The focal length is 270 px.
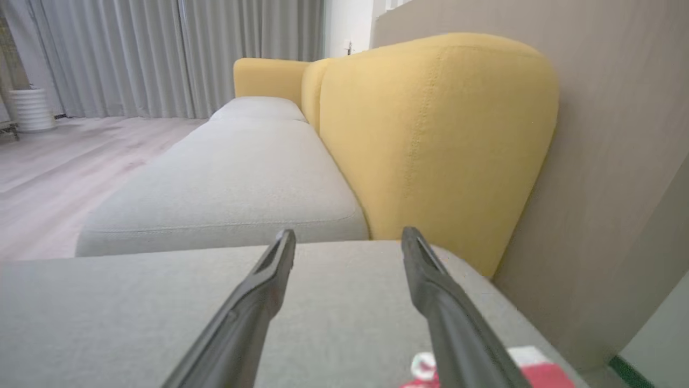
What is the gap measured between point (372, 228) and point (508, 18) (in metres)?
0.573

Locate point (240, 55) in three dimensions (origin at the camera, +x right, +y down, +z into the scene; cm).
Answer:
(-118.3, -181.8, 297.9)

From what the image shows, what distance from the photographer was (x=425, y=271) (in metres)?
0.079

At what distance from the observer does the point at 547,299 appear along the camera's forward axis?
1.747 feet

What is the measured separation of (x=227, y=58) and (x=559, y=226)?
3516 mm

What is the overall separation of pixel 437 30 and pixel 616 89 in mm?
651

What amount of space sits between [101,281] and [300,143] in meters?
0.747

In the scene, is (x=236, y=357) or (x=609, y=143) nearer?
(x=236, y=357)

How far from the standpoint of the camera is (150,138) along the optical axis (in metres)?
2.225

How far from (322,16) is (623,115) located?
134.35 inches

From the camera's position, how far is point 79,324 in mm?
226

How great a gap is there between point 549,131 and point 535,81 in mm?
96

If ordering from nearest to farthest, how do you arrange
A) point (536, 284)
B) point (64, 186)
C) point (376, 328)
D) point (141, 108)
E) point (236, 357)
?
point (236, 357)
point (376, 328)
point (536, 284)
point (64, 186)
point (141, 108)

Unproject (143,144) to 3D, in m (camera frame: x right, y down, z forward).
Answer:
(-1.597, -0.567, 2.066)

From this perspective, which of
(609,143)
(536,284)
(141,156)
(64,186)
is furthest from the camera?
(141,156)

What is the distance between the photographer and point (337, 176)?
716 mm

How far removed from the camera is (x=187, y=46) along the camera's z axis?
2832mm

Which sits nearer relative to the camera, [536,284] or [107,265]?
[107,265]

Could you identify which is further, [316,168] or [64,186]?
[64,186]

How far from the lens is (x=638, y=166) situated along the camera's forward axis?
1.209 ft

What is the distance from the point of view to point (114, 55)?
271.7 cm

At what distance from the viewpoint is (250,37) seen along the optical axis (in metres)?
2.923

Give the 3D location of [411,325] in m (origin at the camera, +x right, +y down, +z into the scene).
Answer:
(0.066, 0.110, 0.264)
